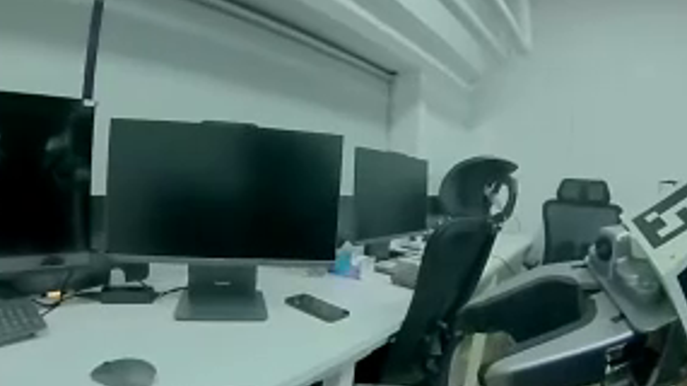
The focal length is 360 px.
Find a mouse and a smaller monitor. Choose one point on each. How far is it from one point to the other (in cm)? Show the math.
Mouse: pixel (121, 372), depth ≈ 50.1 cm
Smaller monitor: pixel (389, 179), depth ≈ 130.9 cm
Offset in the image plane ≈ 68.6 cm
Depth offset = 130.9 − 50.1 = 80.8 cm
Distance = √(offset in the image plane² + depth offset²) = √(68.6² + 80.8²) = 106.0 cm
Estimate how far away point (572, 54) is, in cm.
233.7
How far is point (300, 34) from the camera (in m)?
1.620
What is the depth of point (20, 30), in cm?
85.0
